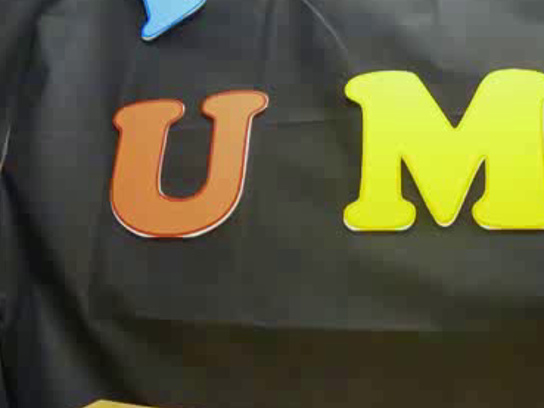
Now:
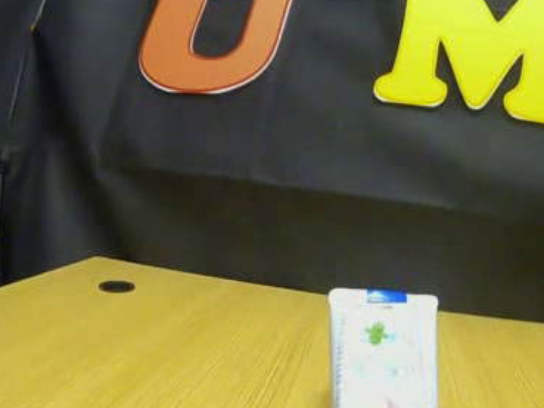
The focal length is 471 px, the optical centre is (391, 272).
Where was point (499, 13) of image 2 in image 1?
[454, 118]
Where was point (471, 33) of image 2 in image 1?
[430, 144]
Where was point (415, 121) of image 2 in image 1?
[388, 246]
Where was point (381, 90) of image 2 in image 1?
[351, 219]
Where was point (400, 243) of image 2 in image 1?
[390, 368]
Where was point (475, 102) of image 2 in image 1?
[444, 218]
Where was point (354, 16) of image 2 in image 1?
[314, 139]
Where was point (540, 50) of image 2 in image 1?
[501, 152]
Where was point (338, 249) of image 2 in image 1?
[331, 379]
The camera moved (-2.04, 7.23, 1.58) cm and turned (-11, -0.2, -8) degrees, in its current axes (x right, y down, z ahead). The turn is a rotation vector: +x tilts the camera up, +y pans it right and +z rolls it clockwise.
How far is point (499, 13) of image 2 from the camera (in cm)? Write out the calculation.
In image 1: (454, 118)
Lens distortion: too large to triangulate
Estimated depth: about 60.3 cm
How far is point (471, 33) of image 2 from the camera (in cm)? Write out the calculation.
In image 1: (430, 144)
Lens distortion: too large to triangulate
Estimated depth: about 61.2 cm
